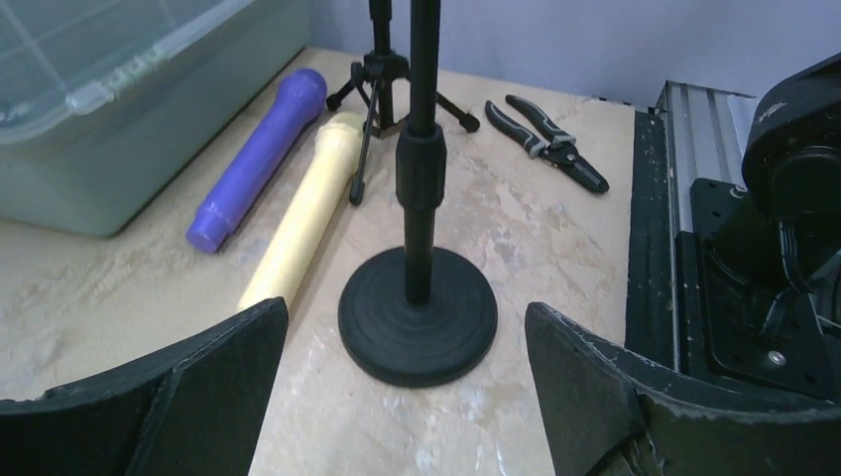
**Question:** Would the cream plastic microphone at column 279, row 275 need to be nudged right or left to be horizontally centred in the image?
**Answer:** Right

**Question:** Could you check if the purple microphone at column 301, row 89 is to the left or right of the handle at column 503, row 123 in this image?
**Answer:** Left

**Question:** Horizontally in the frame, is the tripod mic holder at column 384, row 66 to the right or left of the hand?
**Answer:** Left

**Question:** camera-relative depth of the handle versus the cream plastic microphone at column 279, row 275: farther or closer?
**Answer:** Farther

